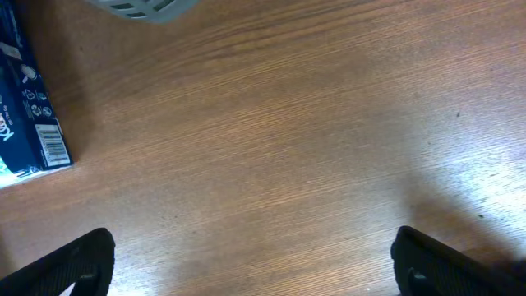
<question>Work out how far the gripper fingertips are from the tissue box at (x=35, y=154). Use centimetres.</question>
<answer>Estimated at 28.7 centimeters.</answer>
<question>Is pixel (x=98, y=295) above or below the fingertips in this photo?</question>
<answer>In the photo, pixel (x=98, y=295) is below the fingertips.</answer>
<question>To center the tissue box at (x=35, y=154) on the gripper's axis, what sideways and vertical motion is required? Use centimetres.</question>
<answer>It's 23.0 centimeters left and 5.1 centimeters down in the gripper's frame.</answer>
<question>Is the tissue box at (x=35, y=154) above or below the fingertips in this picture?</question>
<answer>The tissue box at (x=35, y=154) appears above the fingertips in the picture.</answer>
